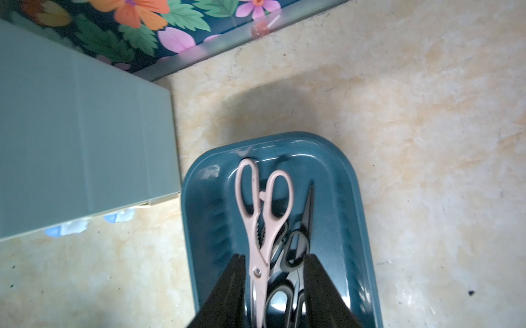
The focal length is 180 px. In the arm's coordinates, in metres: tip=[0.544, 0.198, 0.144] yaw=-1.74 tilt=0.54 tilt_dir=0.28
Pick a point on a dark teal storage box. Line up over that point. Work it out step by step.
Dark teal storage box: pixel (353, 199)
Going straight down, the gripper lands at: (297, 210)
Error right in the image ≈ 0.050 m
Error up in the image ≈ 0.025 m
Image right, in the arm's axes = (cos(yaw), sin(yaw)) = (cos(-1.74), sin(-1.74)) = (-0.168, -0.986)
Image up, in the arm's axes = (-sin(yaw), cos(yaw)) = (0.986, -0.168)
Move = error right × image right + error up × image up = 0.050 × (-0.168, -0.986) + 0.025 × (0.986, -0.168) = (0.016, -0.054) m
Goal = tip + move = (0.544, 0.198) + (0.016, -0.054) = (0.560, 0.144) m
Distance to move = √(0.016² + (-0.054)²) = 0.056 m
Lined up before moving (within 0.02 m)? 0.056 ≥ 0.02, so no
